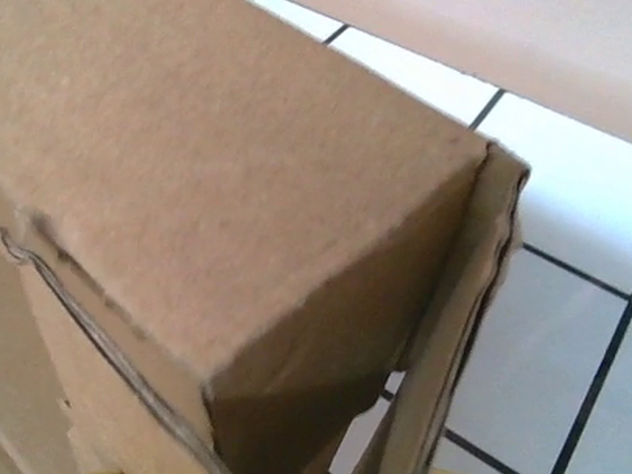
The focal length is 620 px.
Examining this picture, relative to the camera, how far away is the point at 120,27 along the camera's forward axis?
0.094 metres

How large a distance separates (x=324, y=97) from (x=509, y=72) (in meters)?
0.295

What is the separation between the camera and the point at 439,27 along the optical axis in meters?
0.364

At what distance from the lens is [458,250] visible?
0.295ft

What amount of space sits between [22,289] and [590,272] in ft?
0.790

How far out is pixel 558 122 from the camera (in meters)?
0.340

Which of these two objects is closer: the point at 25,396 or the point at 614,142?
the point at 25,396

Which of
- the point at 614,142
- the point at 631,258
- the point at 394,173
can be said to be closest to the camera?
the point at 394,173

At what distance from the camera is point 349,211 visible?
7.5 centimetres

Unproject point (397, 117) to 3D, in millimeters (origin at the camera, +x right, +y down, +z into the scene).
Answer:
(11, -16, 86)

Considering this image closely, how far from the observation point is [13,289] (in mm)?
240

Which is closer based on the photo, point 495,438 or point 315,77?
point 315,77

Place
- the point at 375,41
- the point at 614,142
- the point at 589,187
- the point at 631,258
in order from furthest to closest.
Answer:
the point at 375,41, the point at 614,142, the point at 589,187, the point at 631,258

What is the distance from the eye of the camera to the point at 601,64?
0.333 m

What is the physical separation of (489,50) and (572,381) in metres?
0.194

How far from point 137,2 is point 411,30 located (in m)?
0.297

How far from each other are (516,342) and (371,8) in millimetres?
222

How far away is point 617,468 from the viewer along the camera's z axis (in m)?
0.222

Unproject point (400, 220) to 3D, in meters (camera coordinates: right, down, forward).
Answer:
(0.010, -0.002, 0.075)

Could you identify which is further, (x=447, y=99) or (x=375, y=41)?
(x=375, y=41)

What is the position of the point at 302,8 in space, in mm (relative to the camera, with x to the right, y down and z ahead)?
(-9, -140, 388)

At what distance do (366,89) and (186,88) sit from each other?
0.025 metres

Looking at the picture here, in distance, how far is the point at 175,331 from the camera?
0.063 m
